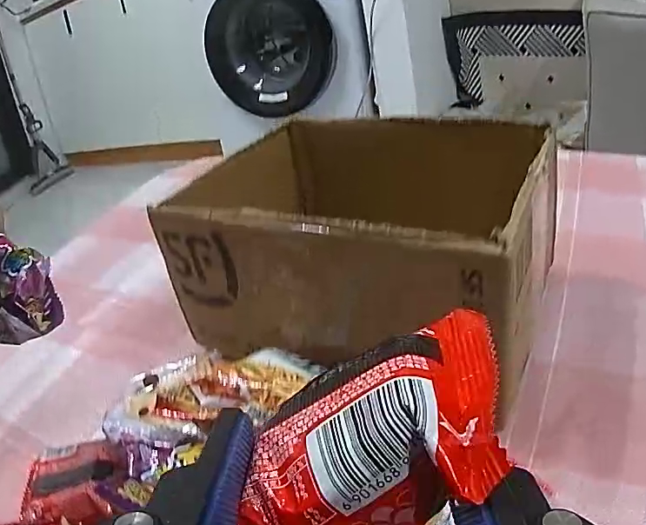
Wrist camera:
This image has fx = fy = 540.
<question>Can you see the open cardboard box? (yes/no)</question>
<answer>yes</answer>
